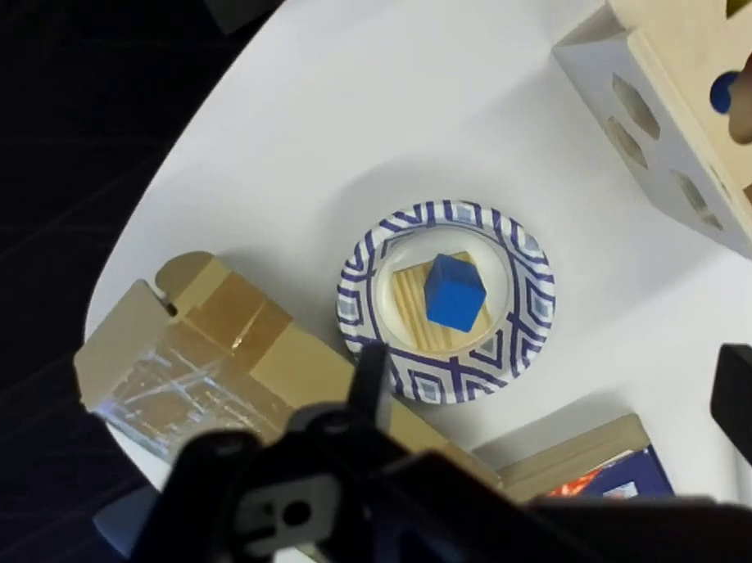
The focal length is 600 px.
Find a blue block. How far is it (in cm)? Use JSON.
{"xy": [455, 301], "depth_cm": 40.7}
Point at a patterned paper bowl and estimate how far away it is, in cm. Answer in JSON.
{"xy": [529, 267], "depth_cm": 41.9}
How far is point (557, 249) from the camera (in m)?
0.442
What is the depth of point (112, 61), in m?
1.035
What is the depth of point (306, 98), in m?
0.395
